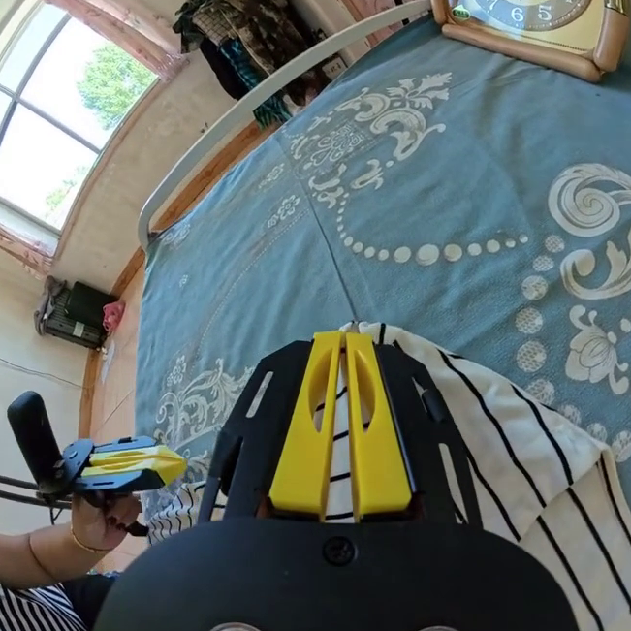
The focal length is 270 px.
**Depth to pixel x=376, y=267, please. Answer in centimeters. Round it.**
around 23 cm

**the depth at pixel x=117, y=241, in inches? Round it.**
around 107 in

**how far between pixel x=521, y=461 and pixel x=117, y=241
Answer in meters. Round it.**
around 3.72 m

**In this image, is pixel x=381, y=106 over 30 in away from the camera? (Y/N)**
N

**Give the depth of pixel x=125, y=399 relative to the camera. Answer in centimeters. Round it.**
around 192 cm

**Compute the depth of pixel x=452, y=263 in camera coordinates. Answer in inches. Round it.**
around 7 in

